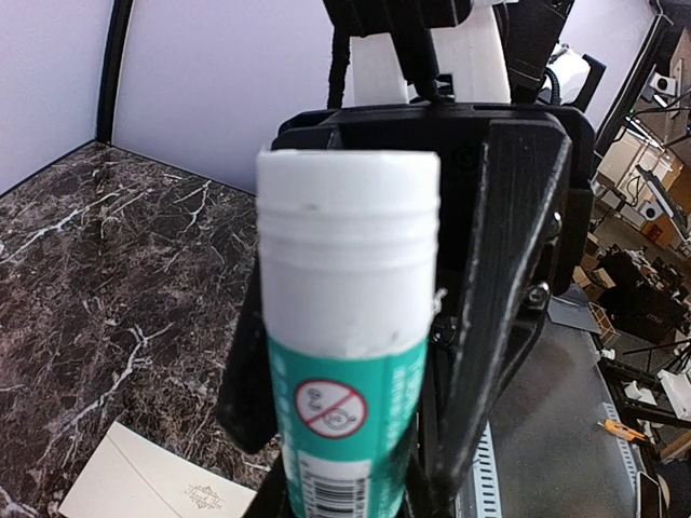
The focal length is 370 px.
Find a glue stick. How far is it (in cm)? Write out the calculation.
Pixel: (346, 356)
Endpoints: (268, 335), (427, 331)
Span in pixels = sqrt((427 - 268)^2 + (335 - 331)^2) = 159 px
Physical span: about 2.1 cm
Depth = focal length * physical span / span in pixels = 370 * 2.1 / 159 = 4.9 cm
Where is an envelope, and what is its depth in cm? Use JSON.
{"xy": [162, 486], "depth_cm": 26.3}
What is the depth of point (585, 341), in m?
0.73
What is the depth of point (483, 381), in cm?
5.4
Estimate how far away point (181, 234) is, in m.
0.54
